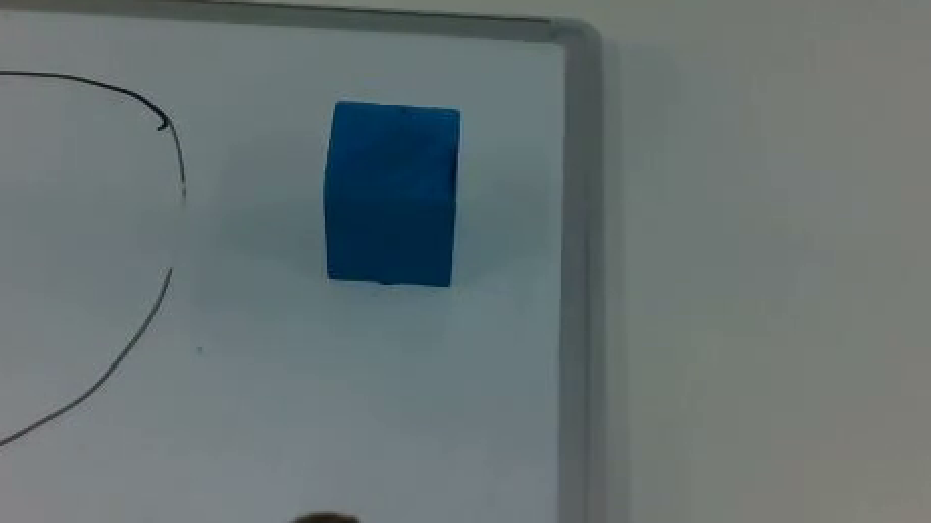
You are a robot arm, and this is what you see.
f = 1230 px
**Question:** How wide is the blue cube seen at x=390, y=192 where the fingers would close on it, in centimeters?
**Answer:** 5 cm

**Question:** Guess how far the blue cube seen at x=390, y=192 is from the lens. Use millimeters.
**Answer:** 443 mm

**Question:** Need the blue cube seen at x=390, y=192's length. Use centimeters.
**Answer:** 7 cm

